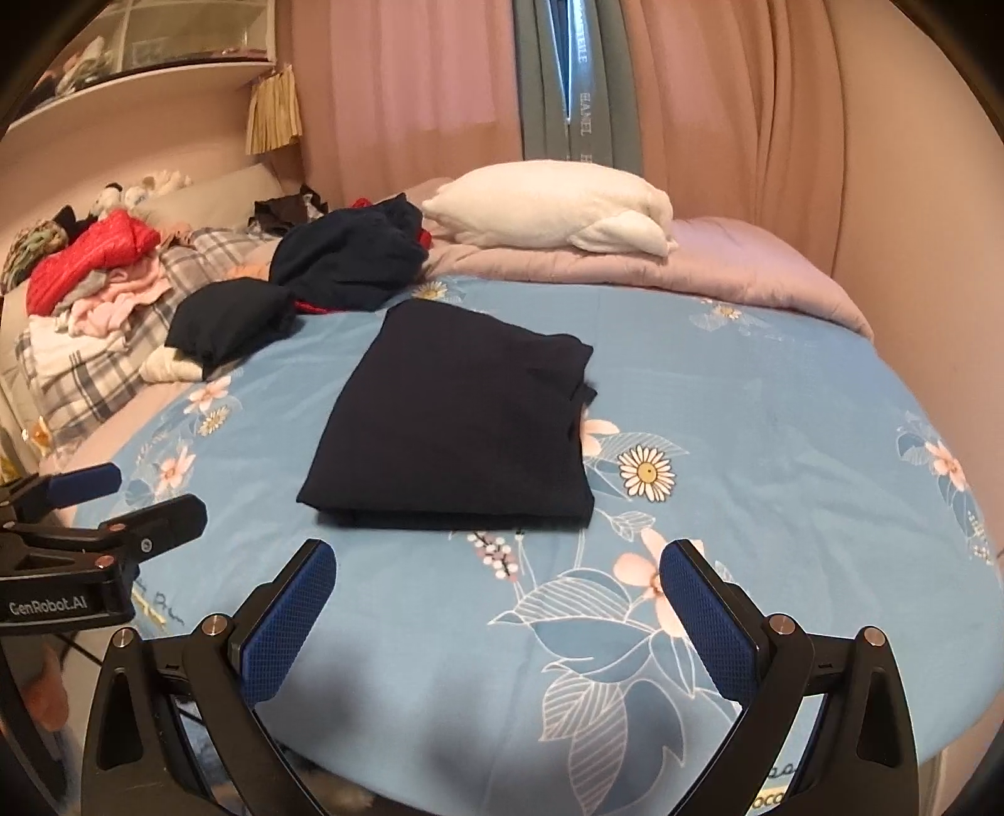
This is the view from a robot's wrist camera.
* **the navy garment seen at x=459, y=427 span across:** 21.3 cm
* **the navy garment seen at x=459, y=427 distance to camera:** 29.6 cm
